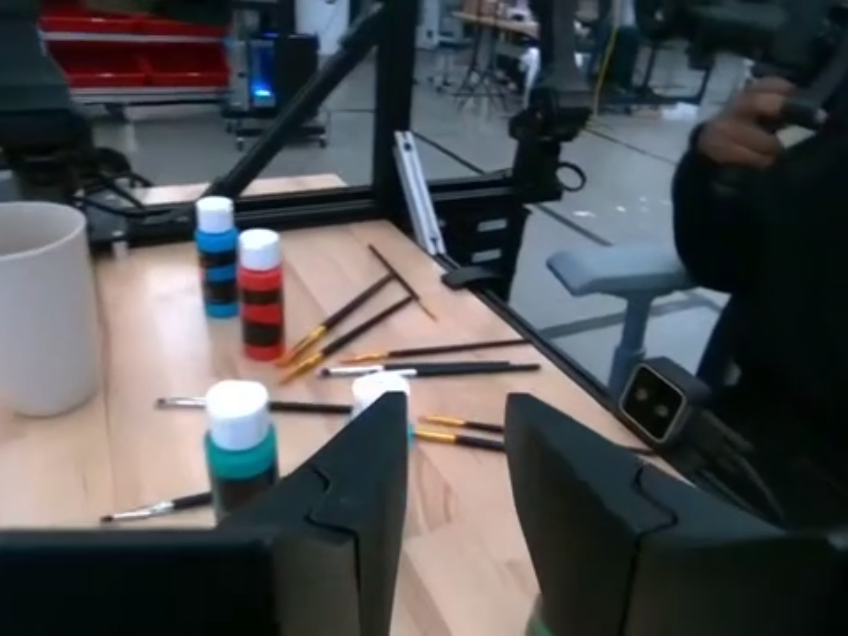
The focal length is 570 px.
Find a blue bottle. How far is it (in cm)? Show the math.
Location: (216, 232)
Edge pixels: (216, 196), (216, 317)
Size in the image = 317 - 196 = 121 px
Physical size ≈ 10.2 cm
Depth = focal length * physical size / size in the image = 570 * 10.2 / 121 = 48.0 cm
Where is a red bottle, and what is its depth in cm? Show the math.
Location: (258, 241)
Edge pixels: (257, 230), (263, 360)
Size in the image = sqrt((263 - 257)^2 + (360 - 230)^2) = 130 px
Physical size ≈ 10.1 cm
Depth = focal length * physical size / size in the image = 570 * 10.1 / 130 = 44.3 cm
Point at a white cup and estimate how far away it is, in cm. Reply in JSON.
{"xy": [20, 341], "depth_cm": 33.3}
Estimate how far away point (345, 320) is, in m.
0.507
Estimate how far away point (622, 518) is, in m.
0.061
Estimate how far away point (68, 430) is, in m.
0.365
